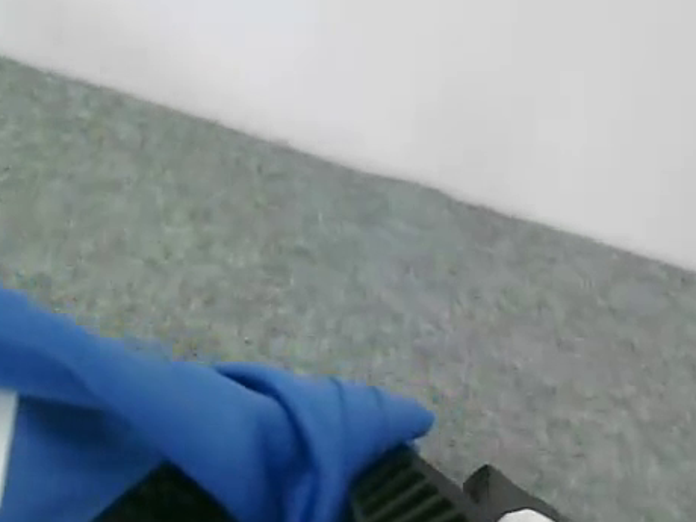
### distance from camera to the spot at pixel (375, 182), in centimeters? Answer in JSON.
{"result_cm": 46.6}

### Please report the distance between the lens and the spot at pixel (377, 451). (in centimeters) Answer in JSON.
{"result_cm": 11.1}

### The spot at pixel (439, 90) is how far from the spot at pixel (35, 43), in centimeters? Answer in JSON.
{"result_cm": 27.3}

